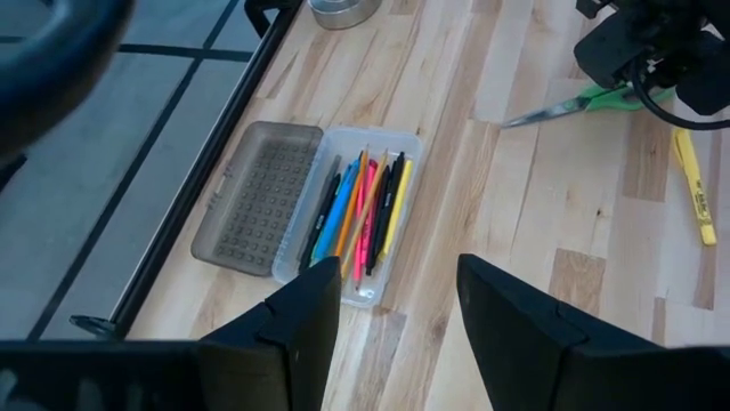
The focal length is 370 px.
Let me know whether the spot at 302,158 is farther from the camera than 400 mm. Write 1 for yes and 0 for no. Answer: 1
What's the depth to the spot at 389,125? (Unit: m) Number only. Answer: 0.517
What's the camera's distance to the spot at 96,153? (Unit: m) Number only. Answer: 2.085
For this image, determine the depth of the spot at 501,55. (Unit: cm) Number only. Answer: 51.2
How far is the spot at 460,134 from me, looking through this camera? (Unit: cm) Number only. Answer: 47.9
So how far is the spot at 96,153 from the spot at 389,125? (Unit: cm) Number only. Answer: 223.4
